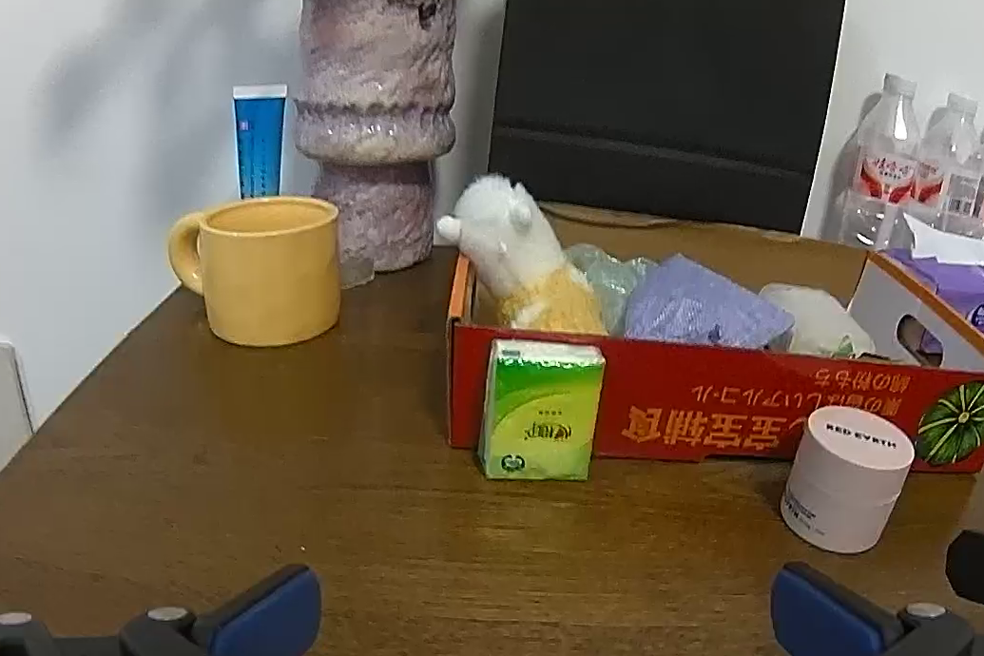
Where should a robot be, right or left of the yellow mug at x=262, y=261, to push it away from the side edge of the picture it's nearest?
left
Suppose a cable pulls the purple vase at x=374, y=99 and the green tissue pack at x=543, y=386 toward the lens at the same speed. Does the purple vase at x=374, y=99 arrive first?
no
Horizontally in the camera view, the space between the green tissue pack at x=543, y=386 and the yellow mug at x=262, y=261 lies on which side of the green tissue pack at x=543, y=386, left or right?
left
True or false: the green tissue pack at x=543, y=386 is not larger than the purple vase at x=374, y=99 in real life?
true
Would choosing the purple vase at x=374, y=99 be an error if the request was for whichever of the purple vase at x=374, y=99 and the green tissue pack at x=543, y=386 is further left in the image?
no
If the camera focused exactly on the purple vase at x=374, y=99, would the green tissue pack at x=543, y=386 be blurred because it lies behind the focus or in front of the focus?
in front of the focus
